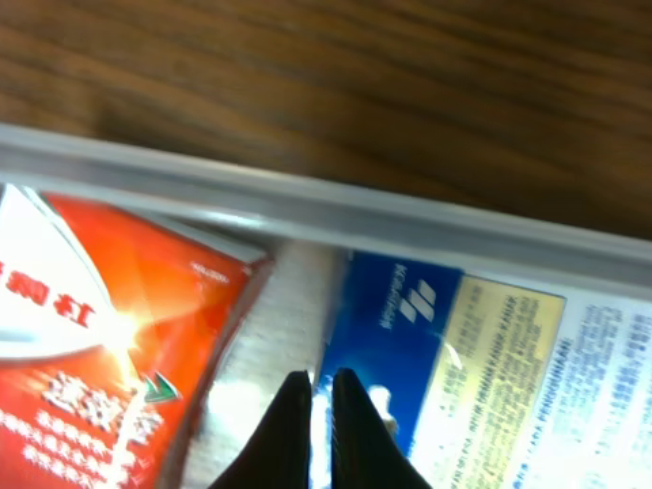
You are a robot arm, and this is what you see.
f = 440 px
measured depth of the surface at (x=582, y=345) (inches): 5
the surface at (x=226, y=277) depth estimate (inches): 4
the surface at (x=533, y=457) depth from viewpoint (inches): 5
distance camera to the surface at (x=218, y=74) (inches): 5
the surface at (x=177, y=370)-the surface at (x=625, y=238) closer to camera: surface at (x=177, y=370)
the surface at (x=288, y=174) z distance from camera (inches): 6
